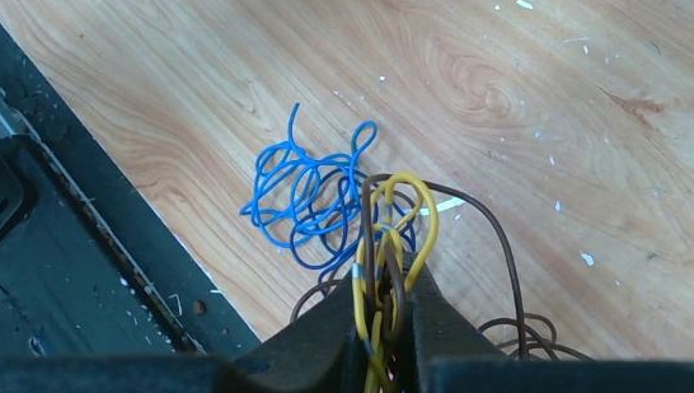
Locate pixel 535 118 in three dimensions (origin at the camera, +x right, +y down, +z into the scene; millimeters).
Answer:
(88, -36, 245)

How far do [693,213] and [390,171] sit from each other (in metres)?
0.137

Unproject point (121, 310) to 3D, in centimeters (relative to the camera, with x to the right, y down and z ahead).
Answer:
(-12.3, 6.3, 31.9)

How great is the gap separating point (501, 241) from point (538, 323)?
39 millimetres

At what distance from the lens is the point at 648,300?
213 millimetres

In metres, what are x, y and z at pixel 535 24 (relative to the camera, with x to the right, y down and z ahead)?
(0.091, -0.082, 0.252)

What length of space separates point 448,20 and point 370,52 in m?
0.043

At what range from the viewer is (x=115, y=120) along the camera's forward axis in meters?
0.347

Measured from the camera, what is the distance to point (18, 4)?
40.1cm

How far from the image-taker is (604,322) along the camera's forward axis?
218 mm

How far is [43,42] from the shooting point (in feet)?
1.258

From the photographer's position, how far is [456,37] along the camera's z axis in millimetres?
267

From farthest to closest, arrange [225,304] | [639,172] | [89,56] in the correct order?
[89,56] → [225,304] → [639,172]

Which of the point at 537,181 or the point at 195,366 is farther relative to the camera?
the point at 537,181

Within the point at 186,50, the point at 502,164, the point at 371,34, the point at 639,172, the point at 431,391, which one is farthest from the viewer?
the point at 186,50

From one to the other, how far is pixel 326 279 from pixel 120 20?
217mm

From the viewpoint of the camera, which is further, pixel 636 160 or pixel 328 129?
pixel 328 129

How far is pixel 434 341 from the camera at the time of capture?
83 mm

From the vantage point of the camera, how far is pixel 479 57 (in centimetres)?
26.1

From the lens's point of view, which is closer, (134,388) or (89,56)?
(134,388)

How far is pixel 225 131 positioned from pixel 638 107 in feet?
0.698

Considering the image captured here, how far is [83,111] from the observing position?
0.358 metres

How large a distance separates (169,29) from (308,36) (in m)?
0.094
